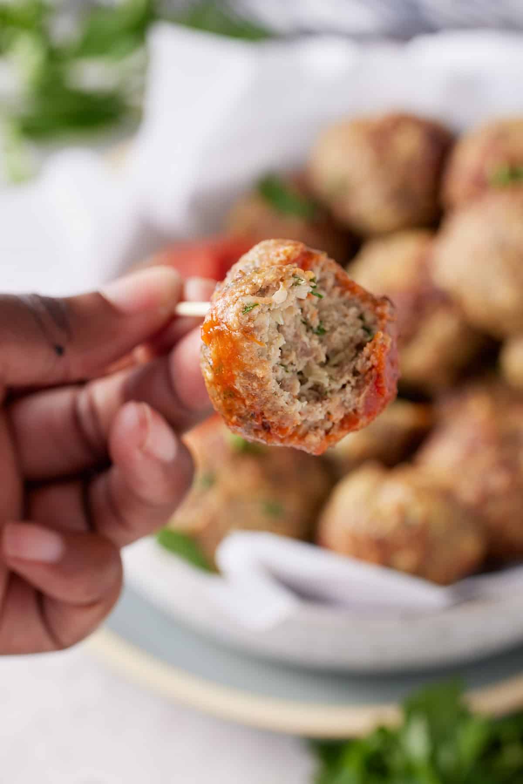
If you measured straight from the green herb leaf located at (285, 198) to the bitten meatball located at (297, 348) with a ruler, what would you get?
Around 20.0 cm.
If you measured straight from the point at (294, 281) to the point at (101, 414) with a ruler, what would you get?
Around 8.5 cm.
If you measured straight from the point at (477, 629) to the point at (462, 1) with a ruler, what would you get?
Around 25.5 cm.
